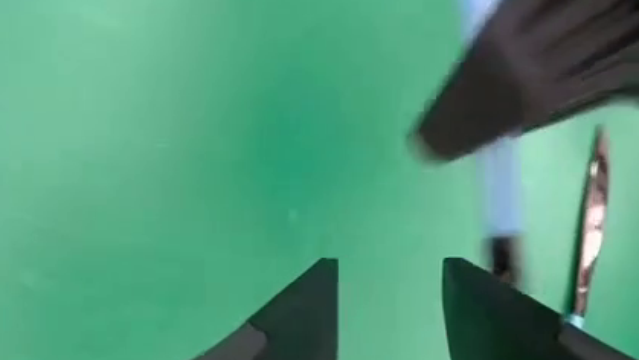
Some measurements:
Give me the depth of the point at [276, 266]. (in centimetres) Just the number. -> 21.4
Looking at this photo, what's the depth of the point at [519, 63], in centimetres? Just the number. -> 11.7
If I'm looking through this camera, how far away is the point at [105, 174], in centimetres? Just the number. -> 18.9
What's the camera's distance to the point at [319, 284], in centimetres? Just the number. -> 8.8
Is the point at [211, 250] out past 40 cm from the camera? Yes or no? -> No.
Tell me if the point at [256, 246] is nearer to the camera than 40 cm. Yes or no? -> Yes.
